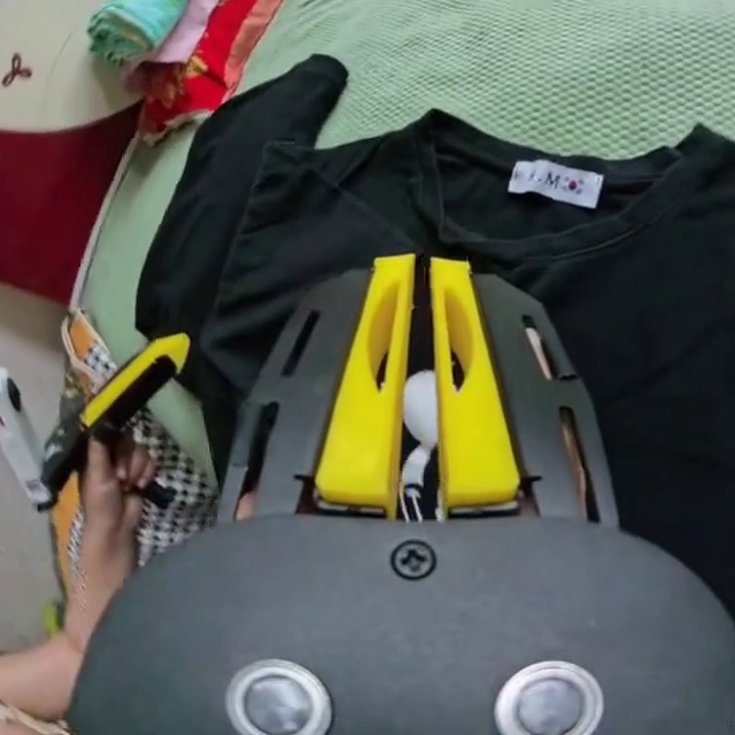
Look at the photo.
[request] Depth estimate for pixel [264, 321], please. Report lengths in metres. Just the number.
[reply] 0.340
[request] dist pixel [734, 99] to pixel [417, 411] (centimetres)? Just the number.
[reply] 31.3
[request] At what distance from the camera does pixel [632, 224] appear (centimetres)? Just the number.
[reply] 17.3
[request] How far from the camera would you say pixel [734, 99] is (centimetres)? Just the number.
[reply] 11.9
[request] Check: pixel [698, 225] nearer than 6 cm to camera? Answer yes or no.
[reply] No.
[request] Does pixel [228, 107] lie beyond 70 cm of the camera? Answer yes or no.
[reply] No.
